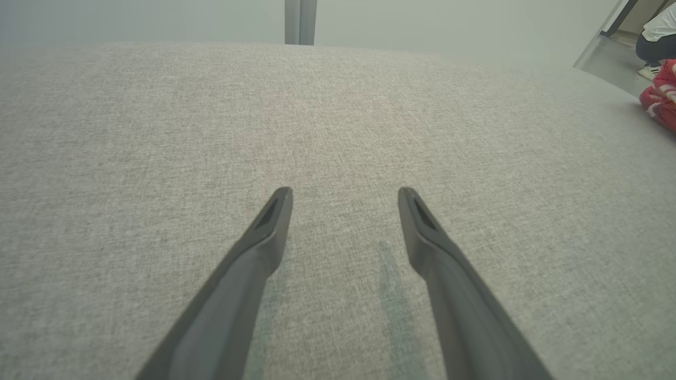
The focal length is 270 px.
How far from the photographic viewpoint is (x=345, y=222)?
13.2 cm

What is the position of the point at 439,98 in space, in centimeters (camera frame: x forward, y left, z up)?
(23.6, -9.5, 8.5)

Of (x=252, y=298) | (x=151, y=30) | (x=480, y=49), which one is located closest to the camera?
(x=252, y=298)

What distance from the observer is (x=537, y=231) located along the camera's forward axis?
0.147 meters

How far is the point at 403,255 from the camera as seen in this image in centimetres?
12.6

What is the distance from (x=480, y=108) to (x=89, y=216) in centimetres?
28.5

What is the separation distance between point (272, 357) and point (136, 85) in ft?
0.681

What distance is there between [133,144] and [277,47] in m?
0.199

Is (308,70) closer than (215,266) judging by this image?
No

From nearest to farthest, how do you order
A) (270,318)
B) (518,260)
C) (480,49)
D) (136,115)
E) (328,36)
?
(270,318) → (518,260) → (136,115) → (328,36) → (480,49)

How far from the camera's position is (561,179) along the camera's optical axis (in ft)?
0.598

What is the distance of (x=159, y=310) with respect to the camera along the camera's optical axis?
0.096 metres

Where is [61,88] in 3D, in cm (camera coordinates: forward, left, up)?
(17.4, 19.7, 7.2)

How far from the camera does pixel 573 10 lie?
28.11 inches

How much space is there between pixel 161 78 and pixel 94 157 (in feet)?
0.304

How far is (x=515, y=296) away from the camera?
0.122 m

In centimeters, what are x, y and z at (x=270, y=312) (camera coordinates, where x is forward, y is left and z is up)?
(10.2, 2.6, -4.7)

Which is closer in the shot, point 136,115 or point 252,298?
point 252,298

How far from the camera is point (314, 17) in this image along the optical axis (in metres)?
0.570

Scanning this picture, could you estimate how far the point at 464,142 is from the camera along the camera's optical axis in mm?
192

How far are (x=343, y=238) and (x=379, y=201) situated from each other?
31 mm
